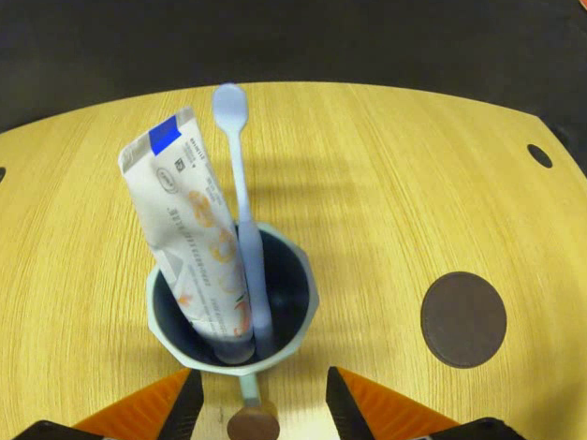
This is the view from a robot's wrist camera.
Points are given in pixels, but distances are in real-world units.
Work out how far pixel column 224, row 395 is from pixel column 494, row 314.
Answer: 24.9 cm
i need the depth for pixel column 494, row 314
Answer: 22.3 cm
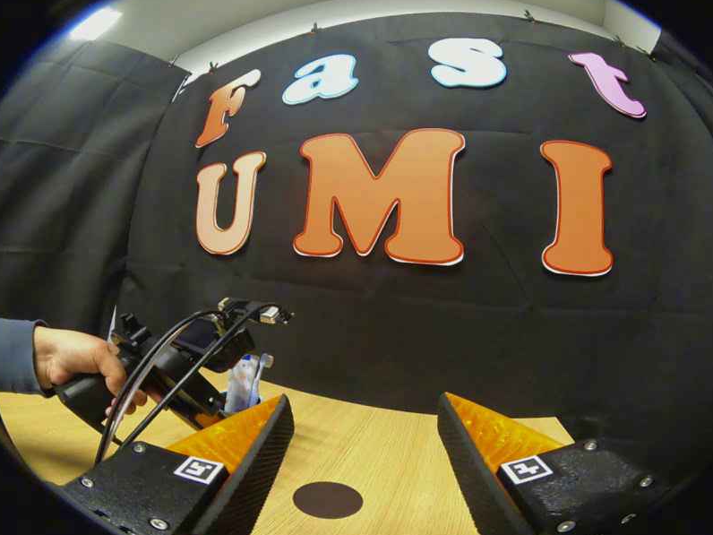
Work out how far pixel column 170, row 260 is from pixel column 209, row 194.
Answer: 26.1 cm
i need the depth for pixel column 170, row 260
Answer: 73.5 cm
